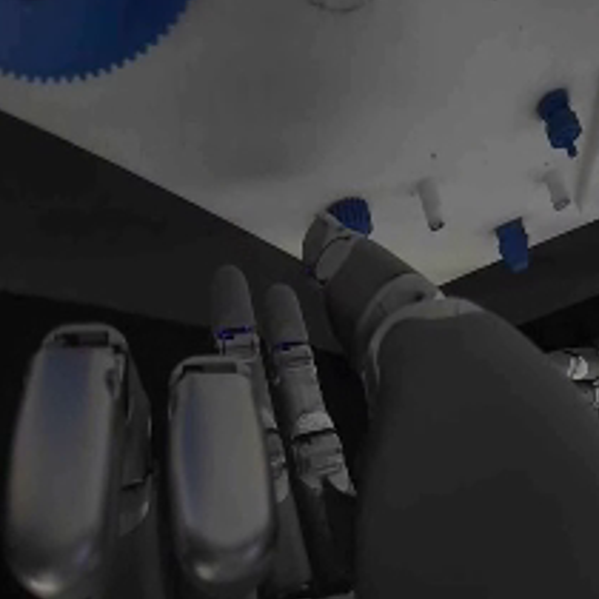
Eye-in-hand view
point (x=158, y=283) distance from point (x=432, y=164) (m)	0.160
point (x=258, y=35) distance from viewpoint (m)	0.101
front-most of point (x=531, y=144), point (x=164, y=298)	point (x=531, y=144)
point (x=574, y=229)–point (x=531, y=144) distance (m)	0.161
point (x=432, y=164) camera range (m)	0.167
